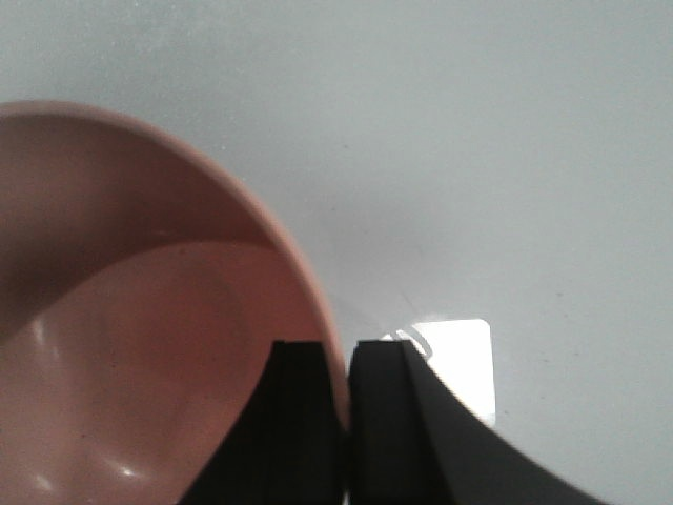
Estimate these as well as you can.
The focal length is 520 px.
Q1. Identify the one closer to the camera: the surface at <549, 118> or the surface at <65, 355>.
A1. Going with the surface at <65, 355>.

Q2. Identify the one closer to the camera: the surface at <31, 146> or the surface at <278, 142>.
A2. Going with the surface at <31, 146>.

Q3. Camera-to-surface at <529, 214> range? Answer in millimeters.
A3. 221 mm, roughly.

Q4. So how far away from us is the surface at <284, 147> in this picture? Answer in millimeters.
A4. The surface at <284, 147> sits about 219 mm away.

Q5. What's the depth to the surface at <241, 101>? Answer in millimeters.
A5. Depth: 219 mm.

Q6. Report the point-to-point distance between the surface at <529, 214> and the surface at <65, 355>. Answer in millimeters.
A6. The distance is about 184 mm.

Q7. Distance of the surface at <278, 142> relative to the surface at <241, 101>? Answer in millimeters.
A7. Roughly 23 mm in a straight line.

